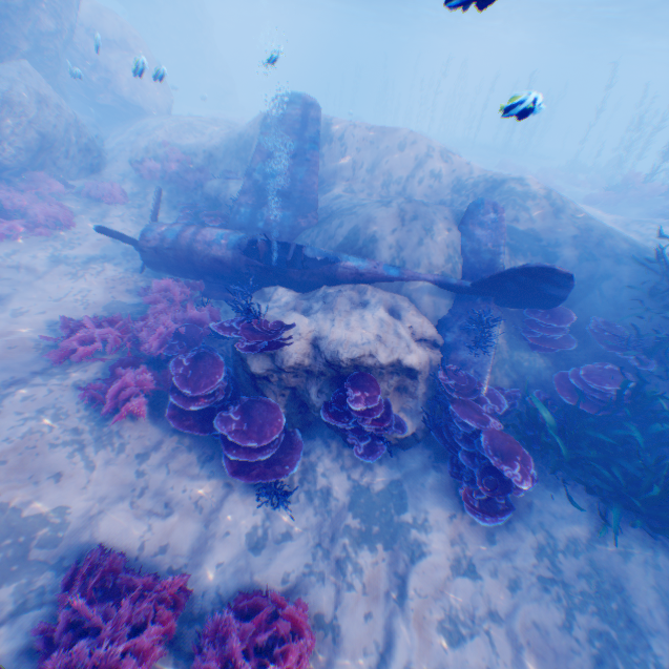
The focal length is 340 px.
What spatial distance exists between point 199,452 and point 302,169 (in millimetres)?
8740

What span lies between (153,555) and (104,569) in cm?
70

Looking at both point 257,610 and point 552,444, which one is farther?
point 552,444

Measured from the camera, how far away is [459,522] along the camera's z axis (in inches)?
234

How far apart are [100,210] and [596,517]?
16.6m

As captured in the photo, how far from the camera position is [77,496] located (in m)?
5.16

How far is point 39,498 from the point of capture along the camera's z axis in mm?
4948

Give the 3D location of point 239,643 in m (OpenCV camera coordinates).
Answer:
(-1.12, 3.66, 3.98)

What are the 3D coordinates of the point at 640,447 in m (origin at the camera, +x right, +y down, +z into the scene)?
(5.67, 2.10, 6.24)

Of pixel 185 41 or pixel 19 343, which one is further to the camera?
pixel 185 41

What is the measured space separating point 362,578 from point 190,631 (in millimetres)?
2492

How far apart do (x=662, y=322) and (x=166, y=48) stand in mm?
52826

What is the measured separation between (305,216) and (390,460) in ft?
23.8

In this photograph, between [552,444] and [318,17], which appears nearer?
[552,444]

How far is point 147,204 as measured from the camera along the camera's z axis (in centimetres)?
1354

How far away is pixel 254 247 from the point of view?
805 centimetres

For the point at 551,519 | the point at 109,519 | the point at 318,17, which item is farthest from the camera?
the point at 318,17

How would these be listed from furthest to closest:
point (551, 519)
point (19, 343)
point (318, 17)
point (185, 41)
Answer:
1. point (318, 17)
2. point (185, 41)
3. point (19, 343)
4. point (551, 519)

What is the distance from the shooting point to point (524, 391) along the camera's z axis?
23.8ft

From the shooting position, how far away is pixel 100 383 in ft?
20.5

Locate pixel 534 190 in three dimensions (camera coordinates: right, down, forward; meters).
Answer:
(6.16, -4.44, 10.38)

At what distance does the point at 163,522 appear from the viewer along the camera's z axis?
5328mm

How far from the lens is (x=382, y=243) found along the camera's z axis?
812 centimetres
